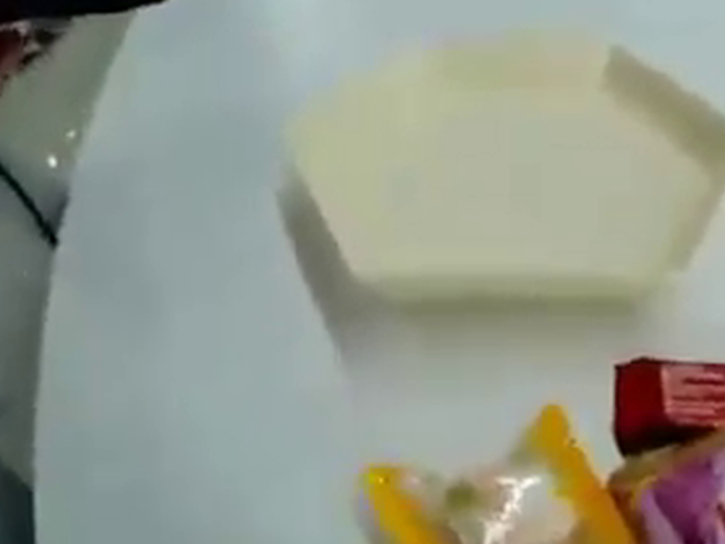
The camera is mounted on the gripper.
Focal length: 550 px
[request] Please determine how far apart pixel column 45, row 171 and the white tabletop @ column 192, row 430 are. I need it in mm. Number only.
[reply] 318
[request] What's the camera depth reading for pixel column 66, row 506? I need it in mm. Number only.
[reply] 203
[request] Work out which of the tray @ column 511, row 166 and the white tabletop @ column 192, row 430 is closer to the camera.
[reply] white tabletop
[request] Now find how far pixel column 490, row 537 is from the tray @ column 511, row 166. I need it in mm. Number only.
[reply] 188
